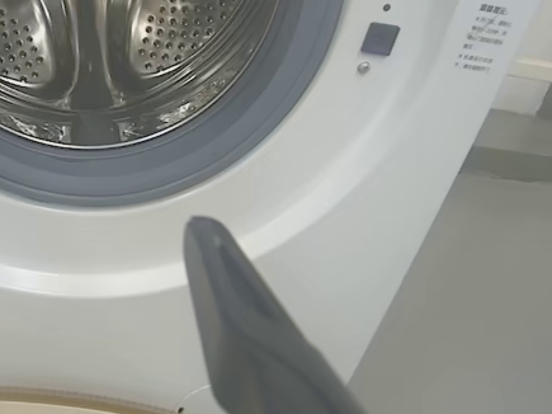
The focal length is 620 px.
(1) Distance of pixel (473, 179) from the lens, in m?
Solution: Around 1.369 metres
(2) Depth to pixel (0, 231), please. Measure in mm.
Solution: Around 453 millimetres
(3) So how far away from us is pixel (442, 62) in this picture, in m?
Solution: Around 0.459 metres
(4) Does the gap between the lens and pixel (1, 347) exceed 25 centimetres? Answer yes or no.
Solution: Yes
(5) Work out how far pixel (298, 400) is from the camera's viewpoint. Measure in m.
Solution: Around 0.076 metres
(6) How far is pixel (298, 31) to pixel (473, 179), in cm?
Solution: Around 100.5 centimetres
